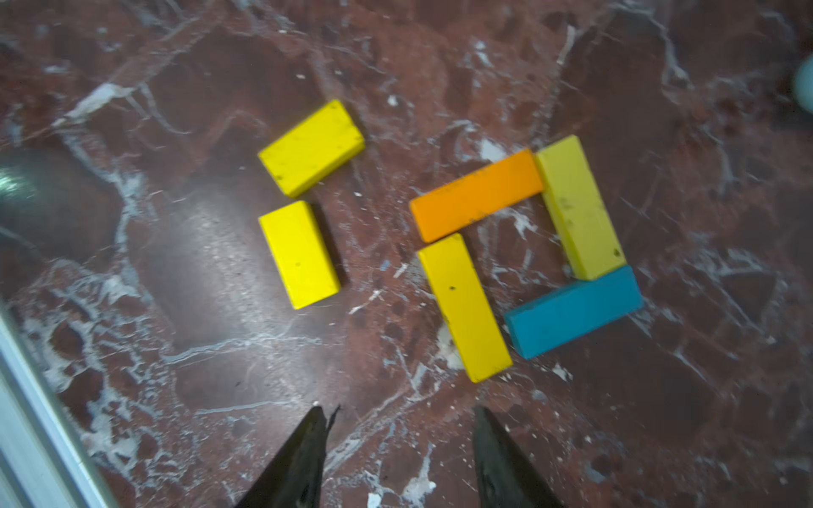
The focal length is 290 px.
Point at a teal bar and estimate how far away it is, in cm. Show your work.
Location: (574, 310)
Opposite edges: (511, 339), (636, 283)
Span in the image = √((636 − 511)² + (339 − 283)²) = 137 px
True span ≈ 9.4 cm
Distance = focal length × true span ÷ span in the image = 290 × 9.4 ÷ 137 = 19.9 cm
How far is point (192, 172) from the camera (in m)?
0.194
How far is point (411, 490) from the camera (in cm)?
20.5
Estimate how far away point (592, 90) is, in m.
0.208
